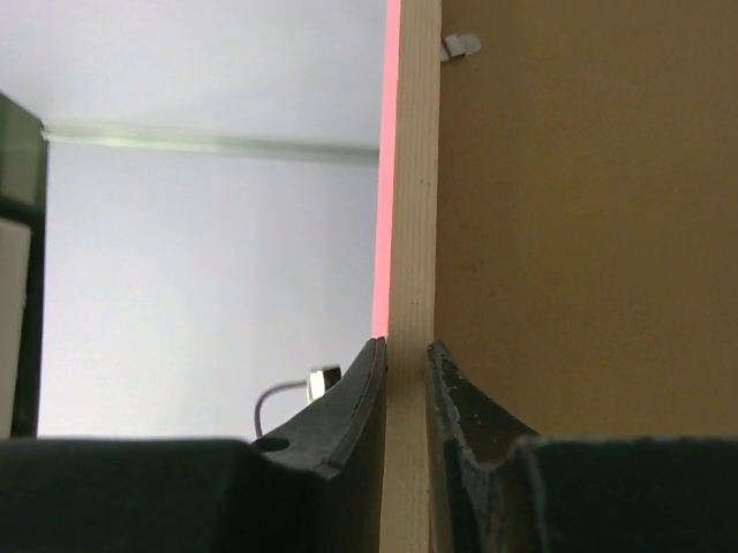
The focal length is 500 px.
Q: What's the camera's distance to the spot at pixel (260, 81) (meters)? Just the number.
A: 0.738
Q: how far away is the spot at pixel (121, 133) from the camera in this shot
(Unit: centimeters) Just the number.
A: 92.4
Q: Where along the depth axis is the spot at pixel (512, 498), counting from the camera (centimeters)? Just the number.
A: 3.8
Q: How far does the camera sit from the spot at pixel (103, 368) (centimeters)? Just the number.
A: 90.9
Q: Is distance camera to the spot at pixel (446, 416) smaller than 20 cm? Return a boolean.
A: True
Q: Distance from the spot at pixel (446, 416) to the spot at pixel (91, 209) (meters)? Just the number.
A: 0.985
